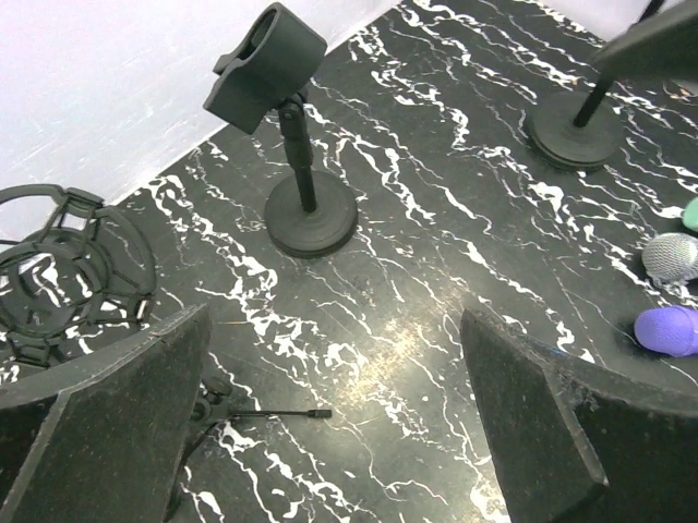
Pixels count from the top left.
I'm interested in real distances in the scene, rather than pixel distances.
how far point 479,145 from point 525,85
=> About 12.2 centimetres.
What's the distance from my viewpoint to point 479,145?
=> Its depth is about 53.8 centimetres.
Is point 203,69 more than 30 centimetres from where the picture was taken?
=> Yes
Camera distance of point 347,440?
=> Maybe 41.6 centimetres.
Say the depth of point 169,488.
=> Roughly 11.5 centimetres from the viewpoint.
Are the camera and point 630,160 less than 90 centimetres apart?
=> Yes
